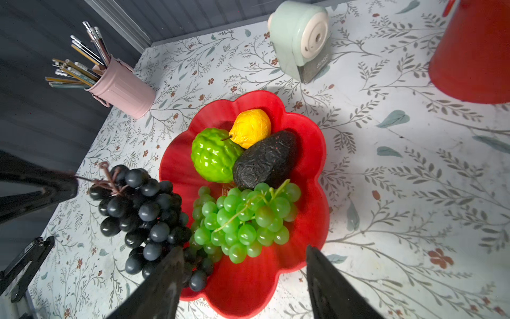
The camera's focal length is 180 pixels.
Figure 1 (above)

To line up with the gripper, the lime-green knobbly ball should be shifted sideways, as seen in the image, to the right.
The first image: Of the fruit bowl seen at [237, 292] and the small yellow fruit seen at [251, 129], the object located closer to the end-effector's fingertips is the fruit bowl.
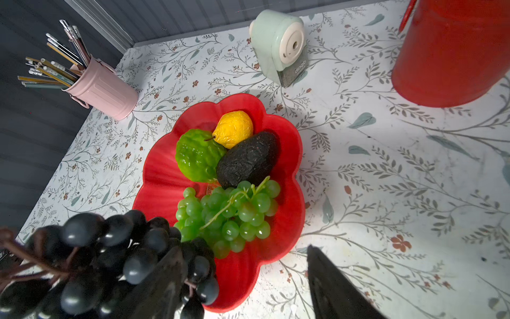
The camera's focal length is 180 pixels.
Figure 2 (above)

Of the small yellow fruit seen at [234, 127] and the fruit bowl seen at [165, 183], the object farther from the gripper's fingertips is the fruit bowl.
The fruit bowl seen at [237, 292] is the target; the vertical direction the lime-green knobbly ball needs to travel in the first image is down.
